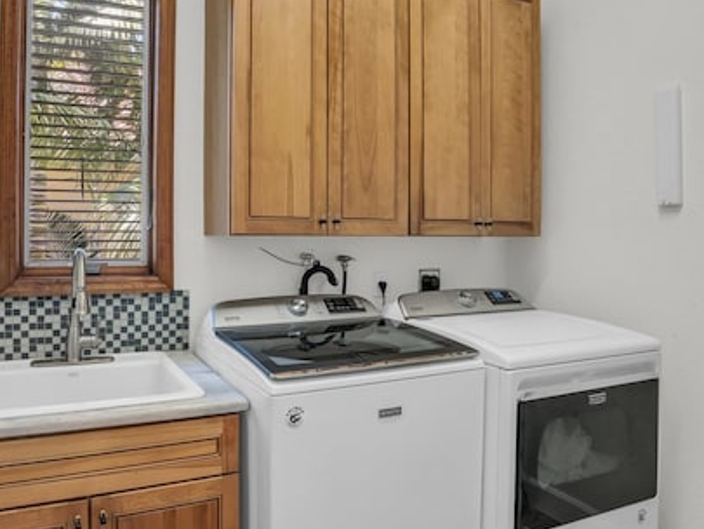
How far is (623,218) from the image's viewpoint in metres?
2.47

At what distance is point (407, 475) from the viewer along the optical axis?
176 cm

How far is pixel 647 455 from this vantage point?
219cm

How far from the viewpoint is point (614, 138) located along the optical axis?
2.49 m

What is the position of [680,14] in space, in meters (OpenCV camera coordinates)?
(1.20, -0.93, 2.25)

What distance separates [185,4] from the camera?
210cm

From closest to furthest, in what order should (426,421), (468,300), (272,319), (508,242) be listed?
(426,421)
(272,319)
(468,300)
(508,242)

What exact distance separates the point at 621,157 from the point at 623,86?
0.29 metres

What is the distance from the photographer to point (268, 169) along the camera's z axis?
1955 millimetres

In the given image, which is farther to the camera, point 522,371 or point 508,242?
point 508,242

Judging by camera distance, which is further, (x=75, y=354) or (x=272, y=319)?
(x=272, y=319)

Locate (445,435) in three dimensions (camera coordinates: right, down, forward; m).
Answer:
(0.28, 0.53, 1.84)

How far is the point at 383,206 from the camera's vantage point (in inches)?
87.2

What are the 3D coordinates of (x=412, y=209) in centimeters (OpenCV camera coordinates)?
(23, -22, 230)

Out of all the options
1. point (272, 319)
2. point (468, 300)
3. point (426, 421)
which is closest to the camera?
point (426, 421)

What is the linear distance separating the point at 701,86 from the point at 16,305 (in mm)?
2554

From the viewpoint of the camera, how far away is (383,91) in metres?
2.19

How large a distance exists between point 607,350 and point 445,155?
0.92 meters

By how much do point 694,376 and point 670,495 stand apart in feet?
1.56

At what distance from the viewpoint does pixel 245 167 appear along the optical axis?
191cm

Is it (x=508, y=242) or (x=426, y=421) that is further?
(x=508, y=242)

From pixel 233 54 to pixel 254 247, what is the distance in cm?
78

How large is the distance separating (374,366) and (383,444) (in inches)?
8.9
